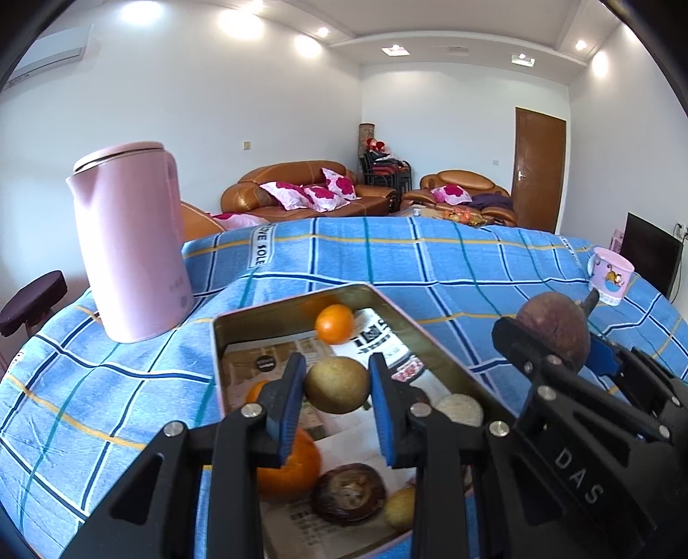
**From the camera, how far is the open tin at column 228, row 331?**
~0.22 metres

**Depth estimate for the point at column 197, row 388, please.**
~0.19 metres

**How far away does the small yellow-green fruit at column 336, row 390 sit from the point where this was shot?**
~0.10 metres

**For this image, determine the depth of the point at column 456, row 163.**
~3.41 metres

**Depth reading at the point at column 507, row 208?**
~2.81 metres

